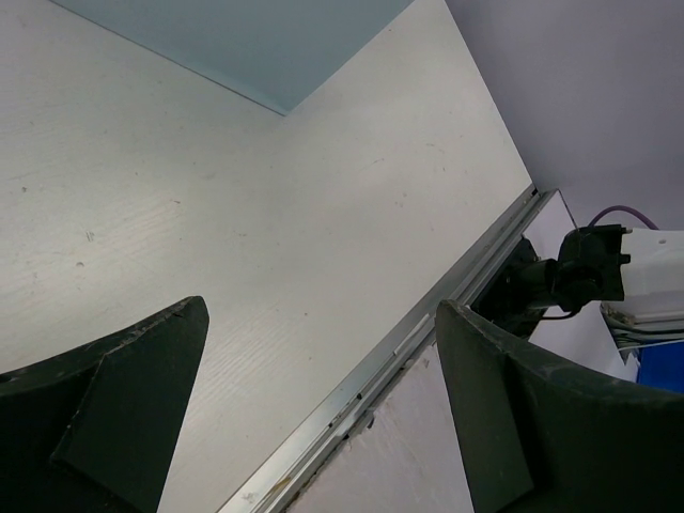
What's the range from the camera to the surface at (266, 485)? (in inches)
~12.2 inches
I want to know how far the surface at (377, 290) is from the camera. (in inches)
~16.8 inches
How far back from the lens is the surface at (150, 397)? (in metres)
~0.106 metres
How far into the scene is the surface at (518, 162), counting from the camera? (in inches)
~27.6 inches
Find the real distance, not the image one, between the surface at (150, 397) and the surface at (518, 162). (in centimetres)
~72.3 centimetres
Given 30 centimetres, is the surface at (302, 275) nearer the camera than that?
no
